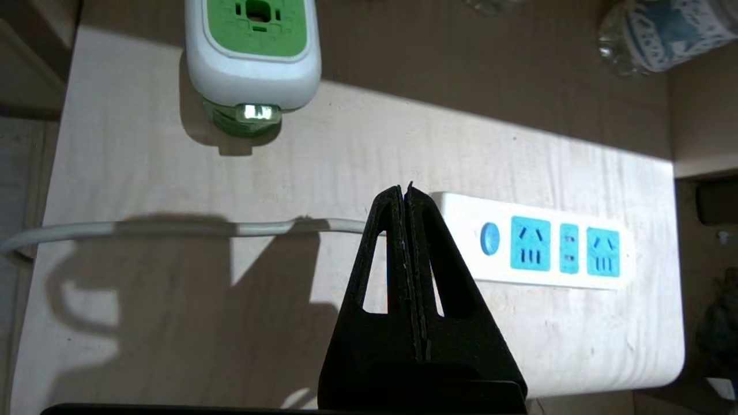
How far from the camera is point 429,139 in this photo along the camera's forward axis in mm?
256

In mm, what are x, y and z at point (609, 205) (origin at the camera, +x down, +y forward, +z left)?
(-6, 307, -197)

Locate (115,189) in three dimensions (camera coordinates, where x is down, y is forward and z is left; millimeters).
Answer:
(-12, 189, 130)

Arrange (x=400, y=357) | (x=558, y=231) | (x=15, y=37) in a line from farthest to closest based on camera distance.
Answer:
(x=558, y=231), (x=15, y=37), (x=400, y=357)

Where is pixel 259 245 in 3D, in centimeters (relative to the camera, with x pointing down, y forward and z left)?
(1.9, 21.1, 6.2)

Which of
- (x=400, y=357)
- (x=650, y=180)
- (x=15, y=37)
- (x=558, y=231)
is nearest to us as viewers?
(x=400, y=357)

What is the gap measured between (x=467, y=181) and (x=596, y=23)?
20.3 centimetres

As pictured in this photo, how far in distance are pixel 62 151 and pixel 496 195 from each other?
258mm

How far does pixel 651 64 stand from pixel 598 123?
60 millimetres

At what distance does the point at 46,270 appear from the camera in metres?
0.175

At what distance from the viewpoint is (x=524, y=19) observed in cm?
29.7

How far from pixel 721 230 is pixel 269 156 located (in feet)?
6.123

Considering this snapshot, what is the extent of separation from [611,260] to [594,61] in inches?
6.81

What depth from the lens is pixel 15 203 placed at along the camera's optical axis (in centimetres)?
83.8

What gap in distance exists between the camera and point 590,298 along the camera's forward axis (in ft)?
0.950

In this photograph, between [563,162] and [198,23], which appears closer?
[198,23]

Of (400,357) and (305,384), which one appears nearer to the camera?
(400,357)

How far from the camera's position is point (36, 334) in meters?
0.171

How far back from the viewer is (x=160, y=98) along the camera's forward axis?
0.202m

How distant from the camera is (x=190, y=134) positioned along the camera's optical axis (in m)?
0.205

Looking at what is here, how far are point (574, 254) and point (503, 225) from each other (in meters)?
0.061

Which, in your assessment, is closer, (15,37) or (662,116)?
(15,37)

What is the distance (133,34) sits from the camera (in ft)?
0.657
